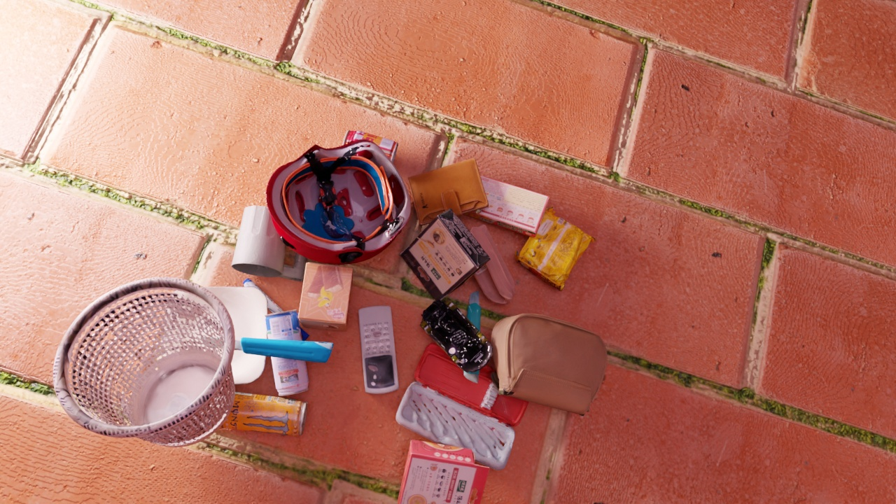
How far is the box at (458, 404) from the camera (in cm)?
108.2
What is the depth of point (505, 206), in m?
1.158
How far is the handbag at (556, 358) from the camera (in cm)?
108.6
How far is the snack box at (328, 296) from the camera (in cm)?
107.2
